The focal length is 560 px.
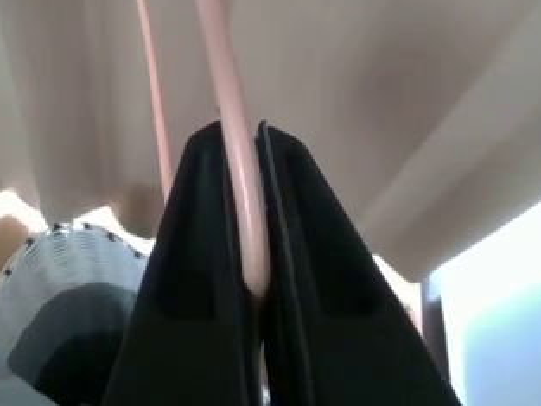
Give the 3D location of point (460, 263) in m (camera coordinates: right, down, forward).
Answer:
(0.322, 0.103, 1.024)

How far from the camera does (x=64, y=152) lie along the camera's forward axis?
2.895 ft

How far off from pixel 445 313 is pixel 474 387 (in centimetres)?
14.1

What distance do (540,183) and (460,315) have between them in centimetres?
31.4

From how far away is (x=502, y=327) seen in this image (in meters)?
0.915

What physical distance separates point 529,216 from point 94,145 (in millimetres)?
669

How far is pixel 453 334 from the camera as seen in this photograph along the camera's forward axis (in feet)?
3.353

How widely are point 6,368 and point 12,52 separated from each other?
36.4 cm

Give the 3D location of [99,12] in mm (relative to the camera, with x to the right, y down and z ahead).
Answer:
(-195, -216, 605)

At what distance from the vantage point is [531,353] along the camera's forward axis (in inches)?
33.62

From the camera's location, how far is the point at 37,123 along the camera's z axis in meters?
0.793

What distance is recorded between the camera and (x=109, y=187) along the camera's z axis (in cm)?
96.3

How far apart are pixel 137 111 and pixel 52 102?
0.121 m

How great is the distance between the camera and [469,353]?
3.202ft

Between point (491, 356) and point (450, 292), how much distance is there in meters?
0.145

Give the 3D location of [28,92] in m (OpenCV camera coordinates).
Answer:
(-0.328, -0.149, 0.716)

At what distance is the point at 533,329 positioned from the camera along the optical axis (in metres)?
0.855

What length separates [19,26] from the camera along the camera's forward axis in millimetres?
599
